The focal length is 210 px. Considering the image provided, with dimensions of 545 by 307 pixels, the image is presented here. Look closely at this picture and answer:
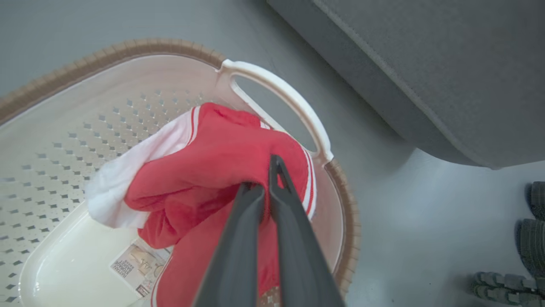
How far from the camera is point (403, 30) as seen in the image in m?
0.22

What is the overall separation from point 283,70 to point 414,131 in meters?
0.23

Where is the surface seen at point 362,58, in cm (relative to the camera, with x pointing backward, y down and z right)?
(-27.9, -12.1, 12.1)

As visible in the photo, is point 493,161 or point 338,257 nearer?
point 338,257

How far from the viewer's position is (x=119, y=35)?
0.31 meters

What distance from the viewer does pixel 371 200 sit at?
0.34 m

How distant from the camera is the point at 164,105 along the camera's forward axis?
0.20 meters

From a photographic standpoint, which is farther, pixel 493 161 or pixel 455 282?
pixel 455 282

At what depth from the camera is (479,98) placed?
0.21m

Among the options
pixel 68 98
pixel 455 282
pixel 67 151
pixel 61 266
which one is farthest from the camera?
pixel 455 282

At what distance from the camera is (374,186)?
34.7cm

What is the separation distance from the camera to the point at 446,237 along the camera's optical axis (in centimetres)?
35.6

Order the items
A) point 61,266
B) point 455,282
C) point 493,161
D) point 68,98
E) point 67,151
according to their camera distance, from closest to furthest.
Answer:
1. point 68,98
2. point 67,151
3. point 61,266
4. point 493,161
5. point 455,282

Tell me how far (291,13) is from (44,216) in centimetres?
39.8

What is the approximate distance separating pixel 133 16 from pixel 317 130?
14.58 inches

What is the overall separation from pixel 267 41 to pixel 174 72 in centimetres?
26.3

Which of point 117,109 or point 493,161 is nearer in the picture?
point 117,109

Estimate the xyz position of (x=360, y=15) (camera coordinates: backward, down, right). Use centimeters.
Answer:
(-24.2, -15.7, 10.4)

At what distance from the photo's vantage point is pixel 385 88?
283 millimetres

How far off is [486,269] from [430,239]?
14.4cm

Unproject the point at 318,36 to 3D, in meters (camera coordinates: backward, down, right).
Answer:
(-0.315, -0.169, 0.069)

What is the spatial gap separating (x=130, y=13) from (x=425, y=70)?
0.43m

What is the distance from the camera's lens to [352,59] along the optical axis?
293mm
